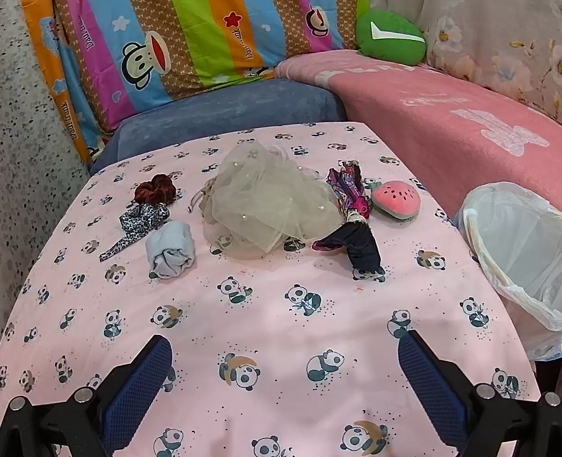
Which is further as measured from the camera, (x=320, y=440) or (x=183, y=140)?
(x=183, y=140)

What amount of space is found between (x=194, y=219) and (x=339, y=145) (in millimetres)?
298

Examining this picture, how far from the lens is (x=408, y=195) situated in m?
0.316

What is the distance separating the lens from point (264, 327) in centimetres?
24.3

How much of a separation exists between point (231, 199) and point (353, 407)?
224 mm

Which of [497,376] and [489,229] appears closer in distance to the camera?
[497,376]

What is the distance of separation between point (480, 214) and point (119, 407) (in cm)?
47.5

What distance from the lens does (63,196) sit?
666 millimetres

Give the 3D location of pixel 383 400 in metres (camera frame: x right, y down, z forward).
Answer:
(0.082, 0.134, 0.179)

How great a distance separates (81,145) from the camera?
0.804m

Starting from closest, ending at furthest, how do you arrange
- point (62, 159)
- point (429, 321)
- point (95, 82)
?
point (429, 321), point (62, 159), point (95, 82)

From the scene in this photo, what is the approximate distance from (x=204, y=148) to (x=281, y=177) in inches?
12.40

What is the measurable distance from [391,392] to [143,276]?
293 mm

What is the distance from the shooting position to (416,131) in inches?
22.47

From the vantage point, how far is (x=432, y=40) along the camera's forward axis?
95.0cm

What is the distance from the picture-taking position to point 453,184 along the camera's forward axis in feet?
1.692

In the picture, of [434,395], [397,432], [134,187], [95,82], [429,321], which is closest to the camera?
[434,395]

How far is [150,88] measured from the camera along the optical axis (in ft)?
2.875

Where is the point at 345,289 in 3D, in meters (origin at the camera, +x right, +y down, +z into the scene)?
(0.064, 0.059, 0.266)

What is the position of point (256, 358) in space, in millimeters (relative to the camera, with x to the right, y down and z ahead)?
(-21, 111, 219)

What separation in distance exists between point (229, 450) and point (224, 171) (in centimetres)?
27.4

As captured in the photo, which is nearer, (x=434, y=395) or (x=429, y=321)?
(x=434, y=395)

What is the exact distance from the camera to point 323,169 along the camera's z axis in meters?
0.436
